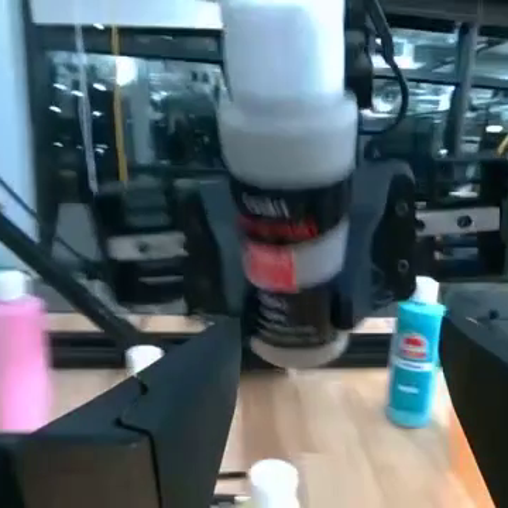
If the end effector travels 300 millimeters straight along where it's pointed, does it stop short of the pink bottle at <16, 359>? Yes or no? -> no
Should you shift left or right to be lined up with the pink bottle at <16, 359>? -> That's left.
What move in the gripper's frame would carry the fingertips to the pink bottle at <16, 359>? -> Move the gripper 271 millimeters left, 176 millimeters down and 251 millimeters forward.
